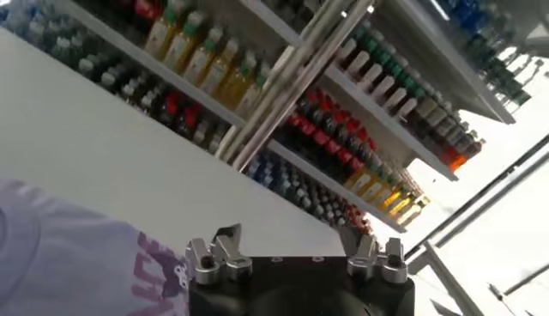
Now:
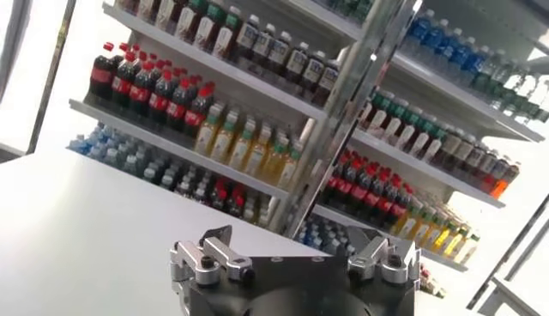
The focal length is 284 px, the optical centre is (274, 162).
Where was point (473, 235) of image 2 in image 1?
[420, 201]
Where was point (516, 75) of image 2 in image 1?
[512, 48]
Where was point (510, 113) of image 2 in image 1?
[493, 88]
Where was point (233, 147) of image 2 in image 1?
[192, 56]
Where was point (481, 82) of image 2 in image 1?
[476, 45]
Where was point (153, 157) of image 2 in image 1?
[97, 50]
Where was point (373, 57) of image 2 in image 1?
out of view
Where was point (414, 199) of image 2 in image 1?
[375, 156]
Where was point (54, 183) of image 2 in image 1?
out of view
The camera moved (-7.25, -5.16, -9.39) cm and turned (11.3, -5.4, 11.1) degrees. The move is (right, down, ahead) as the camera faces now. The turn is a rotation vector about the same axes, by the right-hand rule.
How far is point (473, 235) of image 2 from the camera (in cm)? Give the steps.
In image 1: (420, 201)
Lens distortion: small
With the camera's turn undone = (420, 201) rotated by (-11.3, 5.4, -11.1) degrees = (473, 229)
Shift in y = 229 − 235 = -6 px, too small to triangulate
Estimated depth ≈ 134.3 cm
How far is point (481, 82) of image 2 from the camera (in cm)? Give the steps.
In image 1: (476, 45)
Lens distortion: small
With the camera's turn undone = (476, 45) rotated by (-11.3, 5.4, -11.1) degrees = (480, 62)
Shift in y = 62 − 82 = -20 px
Pixels from centre = 62 − 162 = -100 px
Depth = (focal length × move down − pixels from centre × move ahead) ÷ shift = (284 × (-5.16) − (-100) × (-9.39)) ÷ (-20) = (-1465.44 − 939) ÷ (-20) = -2404.44 ÷ (-20) = 120.2 cm
